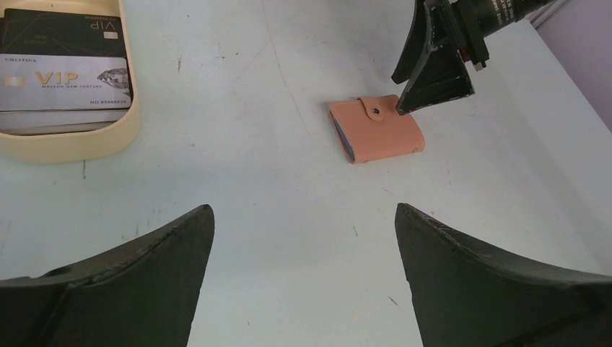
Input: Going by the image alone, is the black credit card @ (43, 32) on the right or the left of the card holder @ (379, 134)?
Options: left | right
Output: left
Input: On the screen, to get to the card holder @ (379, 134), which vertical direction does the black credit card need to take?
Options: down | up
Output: down
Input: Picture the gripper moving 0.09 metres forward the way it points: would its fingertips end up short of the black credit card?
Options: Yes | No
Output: Yes
